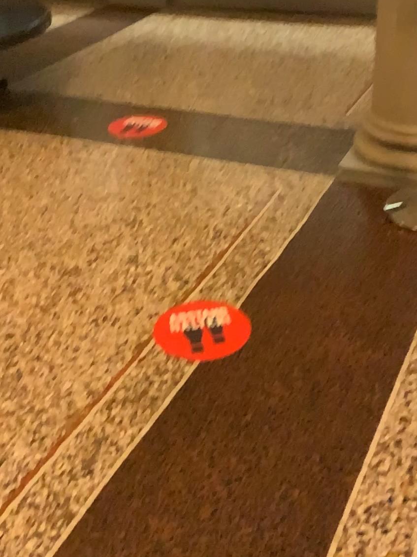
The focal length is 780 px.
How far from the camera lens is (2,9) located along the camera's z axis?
4231 mm

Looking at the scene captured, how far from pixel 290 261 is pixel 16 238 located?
1040 millimetres

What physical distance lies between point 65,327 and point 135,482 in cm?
70

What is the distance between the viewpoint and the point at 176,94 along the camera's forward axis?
4.28 metres

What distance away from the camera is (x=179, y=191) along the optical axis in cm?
323

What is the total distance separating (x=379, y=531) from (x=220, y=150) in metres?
2.17

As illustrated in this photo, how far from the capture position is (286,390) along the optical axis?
7.11 ft

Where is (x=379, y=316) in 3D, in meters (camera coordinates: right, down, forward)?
(0.53, 0.12, 2.43)

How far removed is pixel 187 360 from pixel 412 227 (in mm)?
1062

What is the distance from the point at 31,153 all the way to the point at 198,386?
74.4 inches

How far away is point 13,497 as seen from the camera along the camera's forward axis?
6.21 ft

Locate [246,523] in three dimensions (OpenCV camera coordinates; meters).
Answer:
(0.08, 0.54, 1.80)

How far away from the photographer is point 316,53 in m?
4.75

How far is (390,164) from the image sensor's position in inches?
121

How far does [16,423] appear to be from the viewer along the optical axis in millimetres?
2103

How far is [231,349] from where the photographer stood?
92.0 inches

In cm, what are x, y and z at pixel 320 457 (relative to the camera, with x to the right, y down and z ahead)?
(27, 43, 195)
